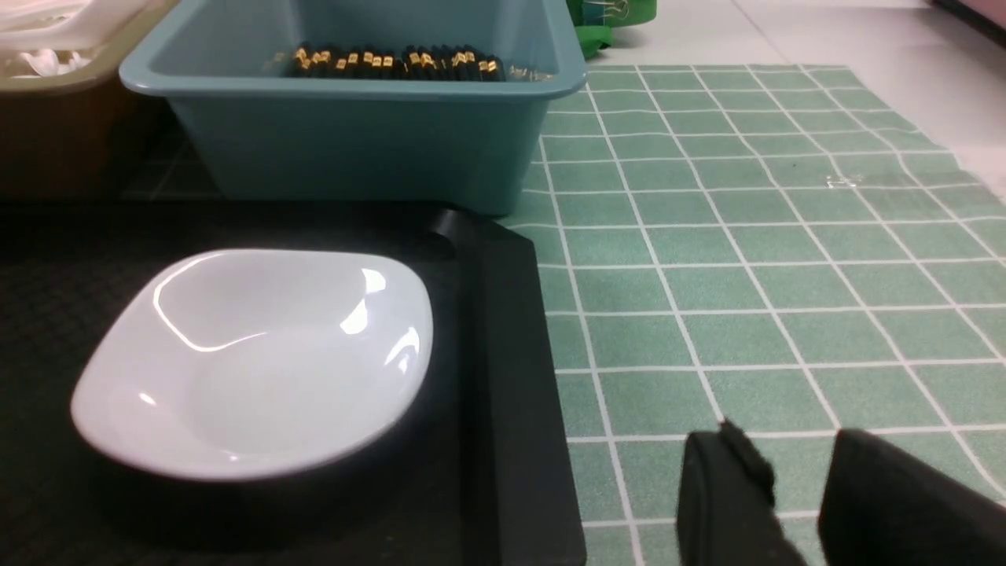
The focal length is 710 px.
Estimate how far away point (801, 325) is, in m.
0.365
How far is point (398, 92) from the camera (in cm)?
33.9
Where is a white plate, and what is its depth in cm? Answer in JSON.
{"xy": [251, 361], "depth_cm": 31.3}
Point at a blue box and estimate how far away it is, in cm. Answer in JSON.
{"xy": [354, 148], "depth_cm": 37.7}
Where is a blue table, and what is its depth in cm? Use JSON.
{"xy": [747, 275], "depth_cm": 39.7}
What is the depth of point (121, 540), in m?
0.250
